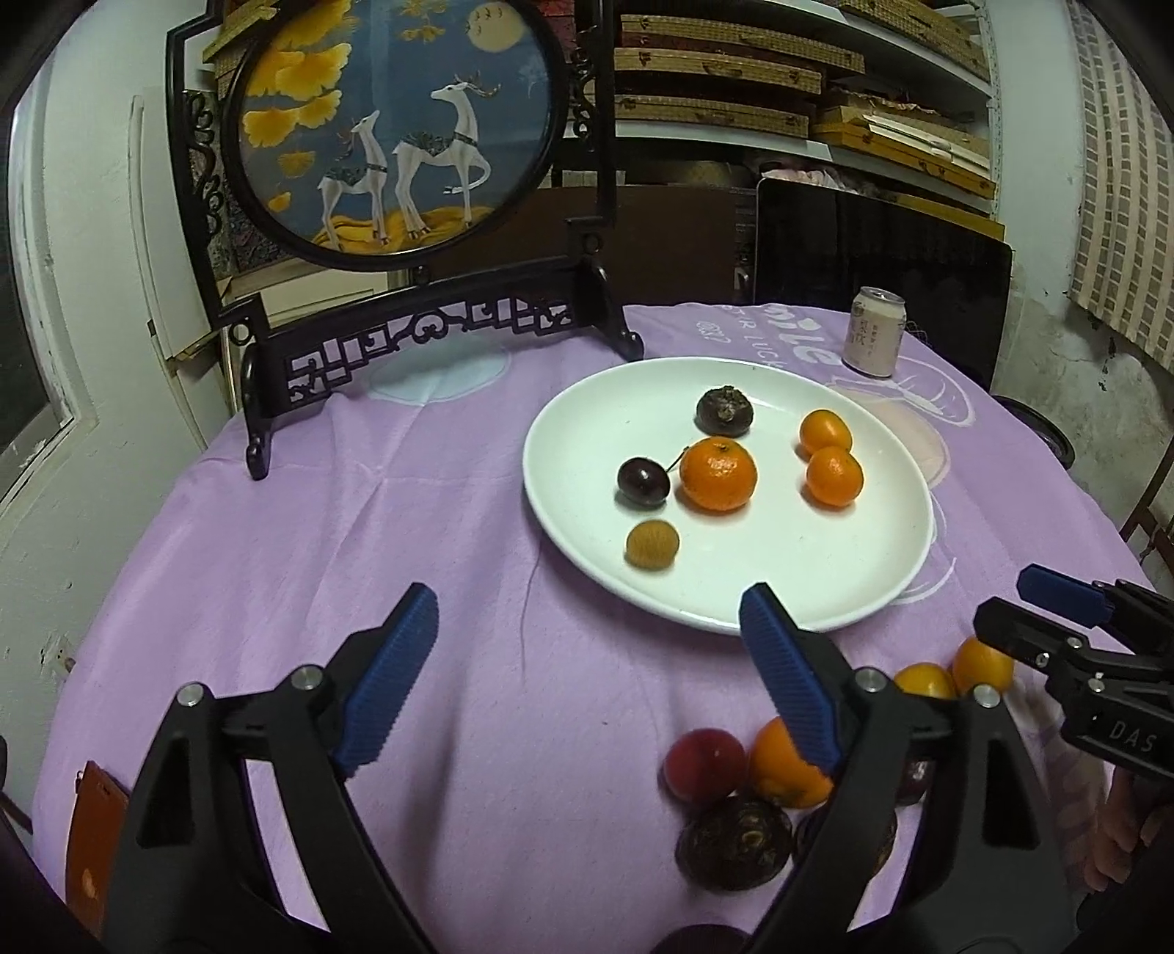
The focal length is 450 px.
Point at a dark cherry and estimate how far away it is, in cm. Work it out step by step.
Location: (642, 478)
Endpoints: (619, 470), (668, 494)
Apparent span = √((668 - 619)² + (494 - 470)²) = 55 px
Actual span ≈ 3.1 cm
Depth = focal length × actual span / apparent span = 450 × 3.1 / 55 = 25.4 cm
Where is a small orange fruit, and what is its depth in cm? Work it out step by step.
Location: (719, 475)
Endpoints: (713, 437), (724, 511)
Apparent span = √((724 - 713)² + (511 - 437)²) = 75 px
Actual span ≈ 4.2 cm
Depth = focal length × actual span / apparent span = 450 × 4.2 / 75 = 25.2 cm
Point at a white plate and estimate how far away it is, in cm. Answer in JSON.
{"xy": [833, 568], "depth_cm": 21.7}
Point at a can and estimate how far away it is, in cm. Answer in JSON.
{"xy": [878, 312], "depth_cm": 37.9}
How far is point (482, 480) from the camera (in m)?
0.298
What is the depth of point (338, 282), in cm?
97.0
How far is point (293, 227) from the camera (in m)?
0.276
